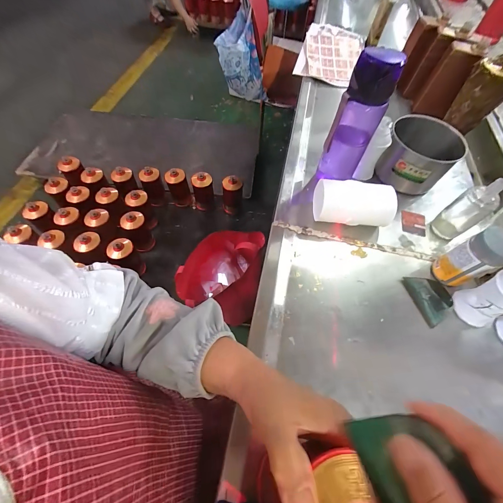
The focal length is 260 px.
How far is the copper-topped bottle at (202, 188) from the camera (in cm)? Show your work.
Edge pixels: (200, 171), (206, 210)
True size ≈ 17.6 cm
Apparent size = √((206 - 200)² + (210 - 171)²) = 39 px
Depth = focal length × true size / apparent size = 260 × 17.6 / 39 = 117.3 cm
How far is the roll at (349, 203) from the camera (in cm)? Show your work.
Edge pixels: (312, 200), (397, 205)
True size ≈ 15.1 cm
Apparent size = √((397 - 312)² + (205 - 200)²) = 85 px
Depth = focal length × true size / apparent size = 260 × 15.1 / 85 = 46.2 cm
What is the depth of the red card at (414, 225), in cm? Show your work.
Edge pixels: (401, 211), (425, 236)
True size ≈ 6.7 cm
Apparent size = √((425 - 401)² + (236 - 211)²) = 35 px
Depth = focal length × true size / apparent size = 260 × 6.7 / 35 = 49.8 cm
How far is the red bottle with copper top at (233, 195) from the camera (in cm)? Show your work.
Edge pixels: (232, 175), (232, 215)
True size ≈ 17.9 cm
Apparent size = 215 - 175 = 40 px
Depth = focal length × true size / apparent size = 260 × 17.9 / 40 = 116.3 cm
